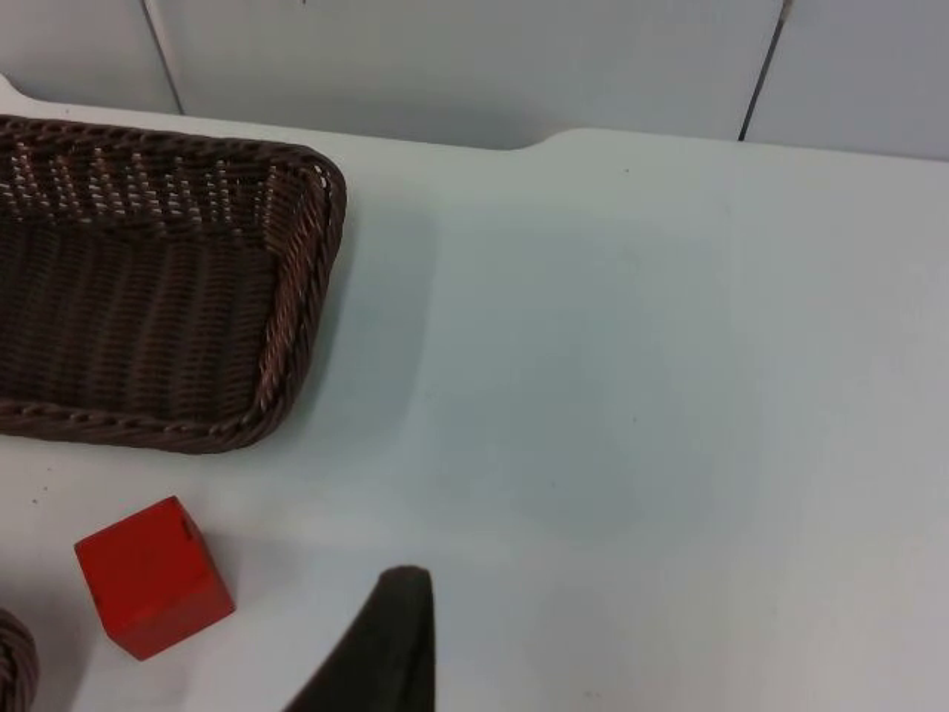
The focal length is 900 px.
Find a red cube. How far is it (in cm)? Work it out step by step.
Position in the image: (153, 579)
Endpoints: (122, 520), (182, 640)
Size in the image = sqrt((182 - 122)^2 + (640 - 520)^2) = 134 px
Actual size ≈ 6.5 cm
Depth = focal length * actual size / size in the image = 900 * 6.5 / 134 = 43.7 cm
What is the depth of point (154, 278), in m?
0.535
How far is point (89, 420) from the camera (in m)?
0.428
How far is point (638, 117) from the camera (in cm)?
60.6
